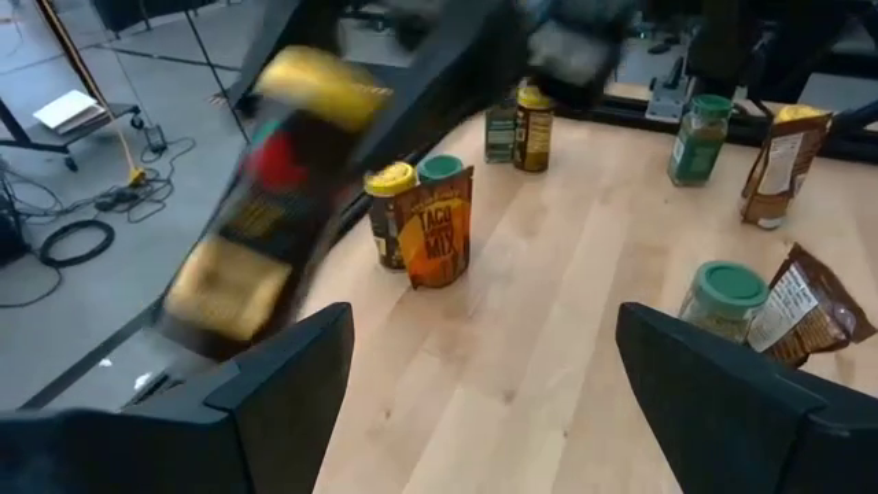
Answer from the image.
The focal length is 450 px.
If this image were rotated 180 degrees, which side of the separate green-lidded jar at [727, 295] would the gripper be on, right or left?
right

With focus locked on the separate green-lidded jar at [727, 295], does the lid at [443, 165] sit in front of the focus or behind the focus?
behind the focus

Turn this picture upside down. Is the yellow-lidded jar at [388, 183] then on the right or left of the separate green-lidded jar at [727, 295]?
right

